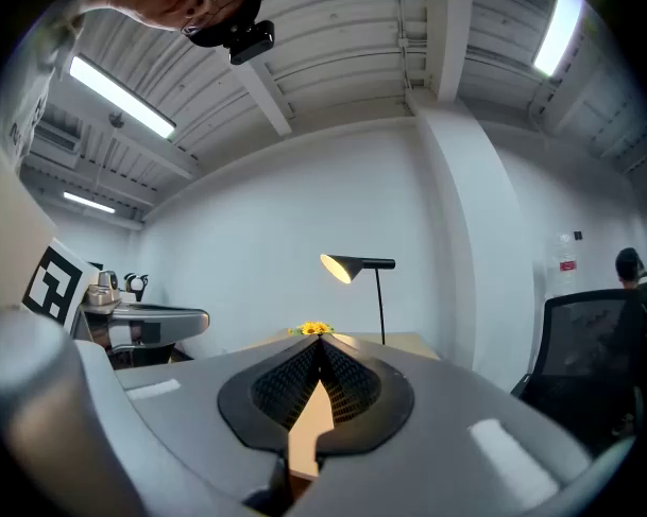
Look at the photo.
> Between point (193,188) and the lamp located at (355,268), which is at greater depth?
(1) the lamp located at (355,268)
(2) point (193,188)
2
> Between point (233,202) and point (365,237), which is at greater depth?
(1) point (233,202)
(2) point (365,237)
1
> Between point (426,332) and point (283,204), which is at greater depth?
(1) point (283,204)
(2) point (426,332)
1
